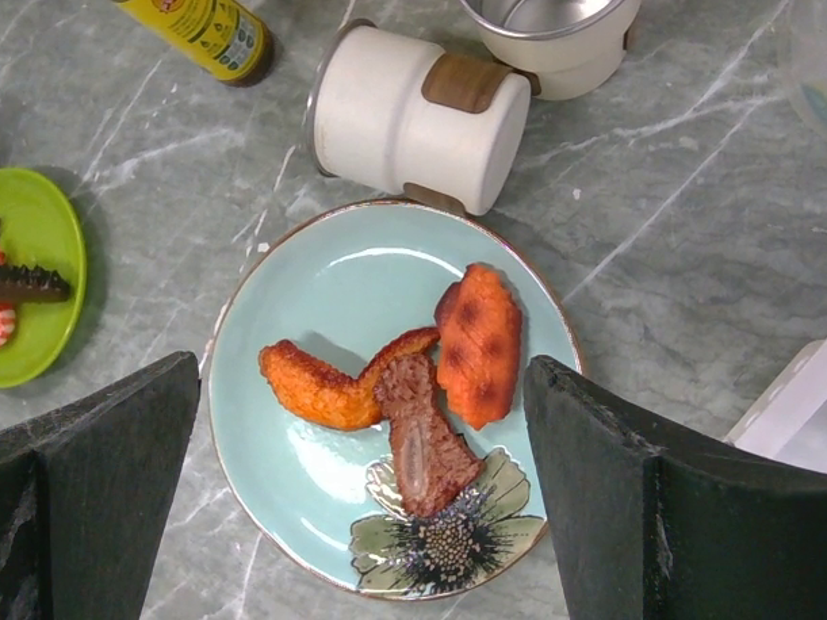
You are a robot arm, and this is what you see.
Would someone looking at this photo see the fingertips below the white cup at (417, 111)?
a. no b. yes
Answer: b.
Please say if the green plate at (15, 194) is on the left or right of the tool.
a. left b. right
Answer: a.
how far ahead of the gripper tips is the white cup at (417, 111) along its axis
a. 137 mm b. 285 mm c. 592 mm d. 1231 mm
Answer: a.
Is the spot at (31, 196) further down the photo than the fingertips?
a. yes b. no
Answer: b.
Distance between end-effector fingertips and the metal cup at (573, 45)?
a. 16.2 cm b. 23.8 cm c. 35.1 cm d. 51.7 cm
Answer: a.
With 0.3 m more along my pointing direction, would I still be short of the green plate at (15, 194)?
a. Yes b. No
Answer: b.
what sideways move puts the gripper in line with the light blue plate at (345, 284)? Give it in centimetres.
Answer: left: 1.5 cm
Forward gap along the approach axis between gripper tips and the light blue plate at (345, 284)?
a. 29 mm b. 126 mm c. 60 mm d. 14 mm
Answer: b.
